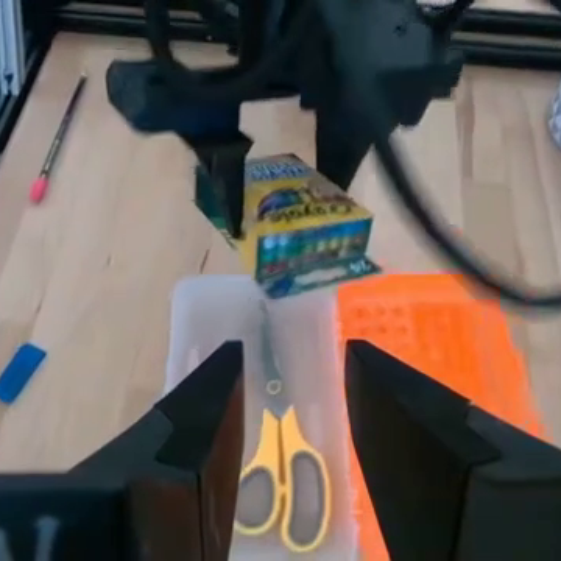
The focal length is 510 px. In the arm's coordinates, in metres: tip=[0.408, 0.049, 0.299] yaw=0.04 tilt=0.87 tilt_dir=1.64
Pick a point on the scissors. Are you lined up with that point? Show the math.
Scissors: pixel (279, 458)
Where the gripper would land if it went straight down: (273, 501)
Gap right in the image ~ 0.005 m
Gap up in the image ~ 0.029 m
Image right, in the arm's axes = (cos(yaw), sin(yaw)) = (cos(0.04), sin(0.04)) = (0.999, 0.040)
Image up, in the arm's axes = (-sin(yaw), cos(yaw)) = (-0.040, 0.999)
Move = gap right * image right + gap up * image up = 0.005 * (0.999, 0.040) + 0.029 * (-0.040, 0.999) = (0.004, 0.029) m
Goal = tip + move = (0.408, 0.049) + (0.004, 0.029) = (0.412, 0.078) m
Distance to move = sqrt(0.004**2 + 0.029**2) = 0.029 m
Lined up (within 0.02 m)? 0.029 >= 0.02, so no
